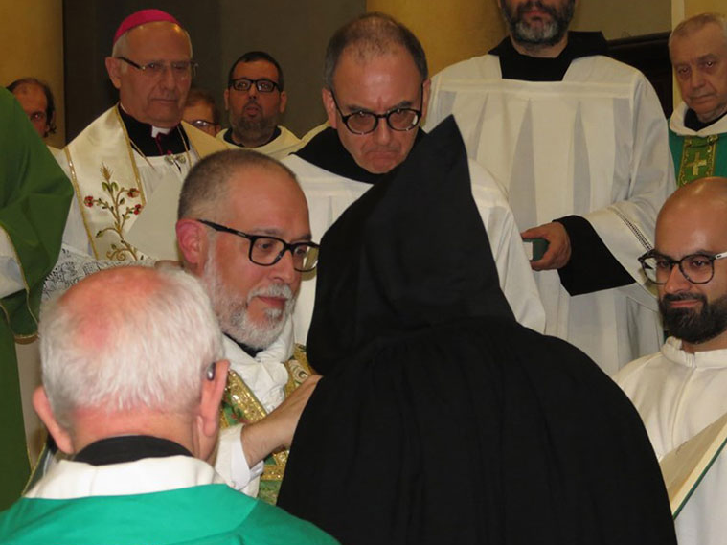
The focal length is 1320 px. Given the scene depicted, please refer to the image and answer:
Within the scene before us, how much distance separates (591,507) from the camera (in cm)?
230

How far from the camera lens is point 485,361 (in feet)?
7.58

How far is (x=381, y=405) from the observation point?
226cm

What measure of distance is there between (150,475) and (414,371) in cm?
60

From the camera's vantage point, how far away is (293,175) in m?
3.56

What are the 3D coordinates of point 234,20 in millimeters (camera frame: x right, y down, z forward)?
(-1256, -2448, 12826)

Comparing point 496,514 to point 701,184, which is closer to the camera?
point 496,514

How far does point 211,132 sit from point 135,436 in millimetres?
6236

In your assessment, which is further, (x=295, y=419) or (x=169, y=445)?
(x=295, y=419)

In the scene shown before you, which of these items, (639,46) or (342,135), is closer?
(342,135)

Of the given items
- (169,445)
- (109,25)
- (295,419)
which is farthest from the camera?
(109,25)

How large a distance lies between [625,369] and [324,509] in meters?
2.03

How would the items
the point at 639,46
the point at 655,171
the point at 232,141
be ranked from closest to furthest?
the point at 655,171 < the point at 232,141 < the point at 639,46

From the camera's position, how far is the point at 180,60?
5628 millimetres

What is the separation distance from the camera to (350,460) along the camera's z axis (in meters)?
2.25

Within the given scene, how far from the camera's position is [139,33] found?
223 inches

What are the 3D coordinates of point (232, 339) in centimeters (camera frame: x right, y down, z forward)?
(-34, 17, 341)

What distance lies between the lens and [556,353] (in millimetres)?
2382

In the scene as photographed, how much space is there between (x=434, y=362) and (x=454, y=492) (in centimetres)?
23

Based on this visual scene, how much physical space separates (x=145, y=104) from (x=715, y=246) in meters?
2.77

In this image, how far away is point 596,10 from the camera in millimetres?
9928

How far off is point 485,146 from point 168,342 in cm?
365

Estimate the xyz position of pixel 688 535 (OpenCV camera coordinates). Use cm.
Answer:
(89, 72, 360)
